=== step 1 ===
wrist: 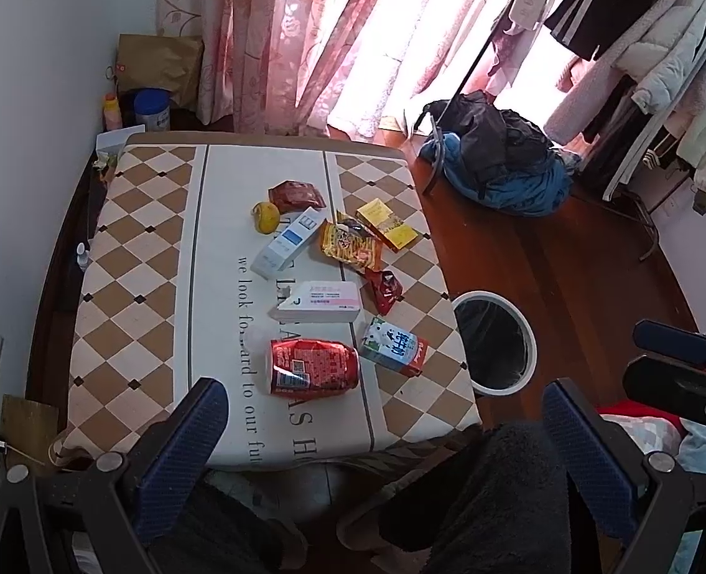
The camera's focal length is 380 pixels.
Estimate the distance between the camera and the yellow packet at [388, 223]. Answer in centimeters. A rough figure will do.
64 centimeters.

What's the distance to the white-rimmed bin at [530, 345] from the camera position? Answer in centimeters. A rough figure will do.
82 centimeters.

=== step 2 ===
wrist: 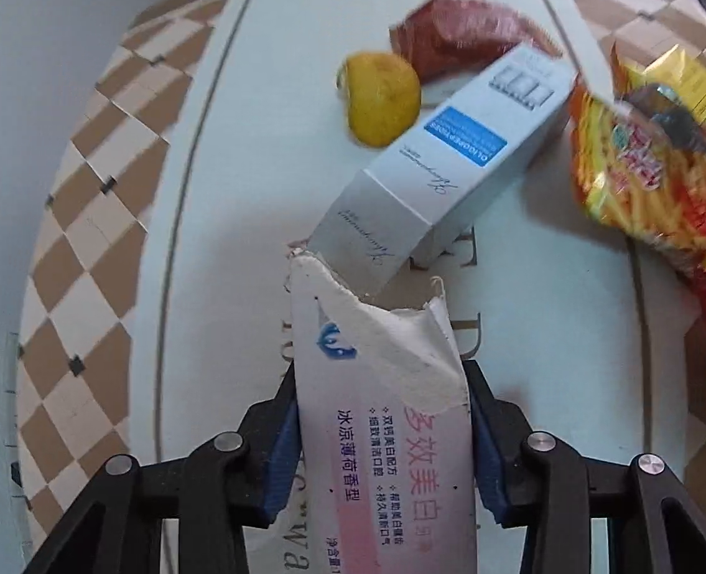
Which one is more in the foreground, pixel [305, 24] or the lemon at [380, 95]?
The lemon at [380, 95].

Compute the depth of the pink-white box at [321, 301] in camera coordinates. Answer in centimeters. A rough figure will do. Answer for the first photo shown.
51 centimeters.

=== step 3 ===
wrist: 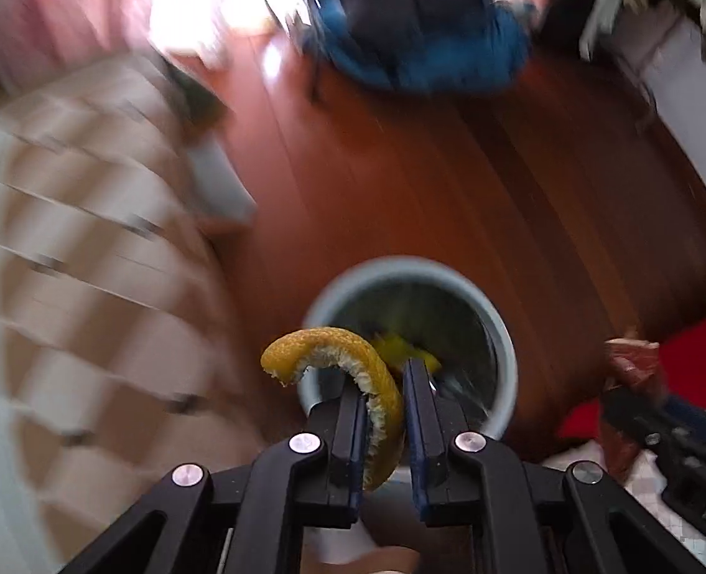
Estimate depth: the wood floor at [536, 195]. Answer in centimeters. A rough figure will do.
90 centimeters.

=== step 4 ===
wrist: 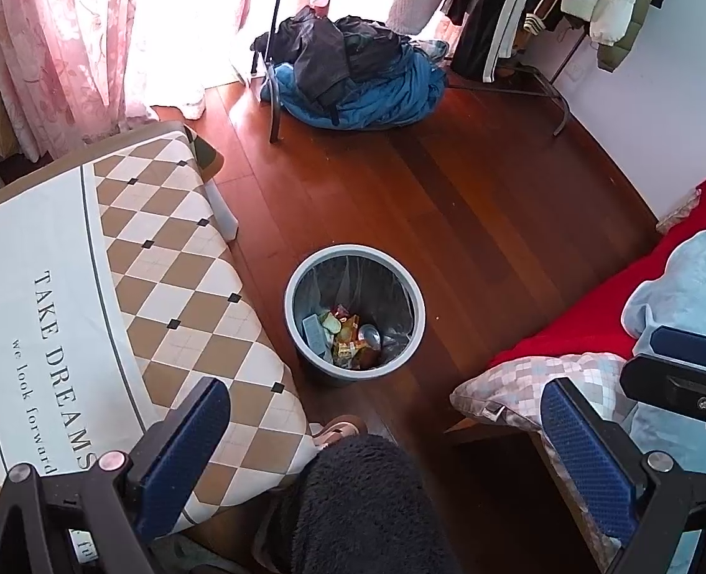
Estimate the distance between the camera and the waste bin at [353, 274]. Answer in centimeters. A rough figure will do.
77 centimeters.

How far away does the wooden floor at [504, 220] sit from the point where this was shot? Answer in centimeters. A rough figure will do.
122 centimeters.

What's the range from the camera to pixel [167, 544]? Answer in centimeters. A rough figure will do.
56 centimeters.

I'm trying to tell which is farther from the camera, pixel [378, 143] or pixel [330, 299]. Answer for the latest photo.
Pixel [378, 143].

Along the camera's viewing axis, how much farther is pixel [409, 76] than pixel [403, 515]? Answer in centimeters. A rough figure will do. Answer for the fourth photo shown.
77 centimeters.

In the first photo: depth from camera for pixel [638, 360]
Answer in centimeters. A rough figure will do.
11 centimeters.

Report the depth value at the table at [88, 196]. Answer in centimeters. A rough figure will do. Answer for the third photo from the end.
22 centimeters.

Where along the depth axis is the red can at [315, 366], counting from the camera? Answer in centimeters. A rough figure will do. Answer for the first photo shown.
44 centimeters.

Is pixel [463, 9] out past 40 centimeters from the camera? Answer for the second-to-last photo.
Yes.

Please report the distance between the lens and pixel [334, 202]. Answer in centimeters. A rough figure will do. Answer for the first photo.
65 centimeters.

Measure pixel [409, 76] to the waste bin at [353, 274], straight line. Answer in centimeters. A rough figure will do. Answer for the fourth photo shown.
76 centimeters.

